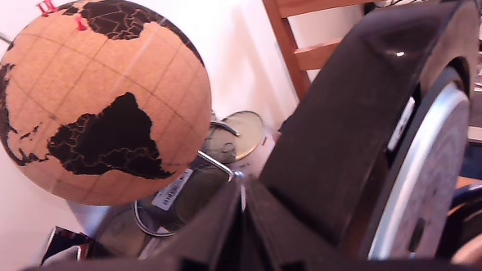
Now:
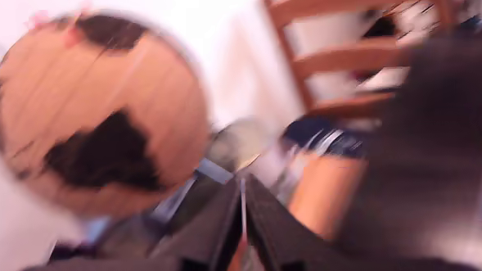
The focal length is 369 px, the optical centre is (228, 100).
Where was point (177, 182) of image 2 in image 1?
[177, 171]
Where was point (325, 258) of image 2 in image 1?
on the gripper
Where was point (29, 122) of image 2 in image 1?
[34, 106]
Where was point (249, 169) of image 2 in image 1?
[249, 159]
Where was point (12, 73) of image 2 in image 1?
[18, 56]
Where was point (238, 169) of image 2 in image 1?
[237, 159]
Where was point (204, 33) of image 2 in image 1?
[205, 26]
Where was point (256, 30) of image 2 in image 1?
[255, 24]
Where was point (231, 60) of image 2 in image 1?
[230, 53]
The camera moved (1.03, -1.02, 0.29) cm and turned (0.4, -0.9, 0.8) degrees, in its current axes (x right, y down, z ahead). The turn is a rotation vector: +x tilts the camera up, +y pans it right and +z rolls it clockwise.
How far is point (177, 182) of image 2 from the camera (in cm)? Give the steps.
Match in image 1: (177, 171)
Lens distortion: small
With the camera's turn undone = (177, 171) rotated by (-0.4, 0.9, -0.8) degrees = (184, 174)
Shift in y = 174 - 182 = -8 px, too small to triangulate
Depth by eye ≈ 44.3 cm
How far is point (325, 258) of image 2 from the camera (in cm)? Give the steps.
Match in image 1: it moves with the camera, so can't triangulate
Depth by eye ≈ 7.6 cm
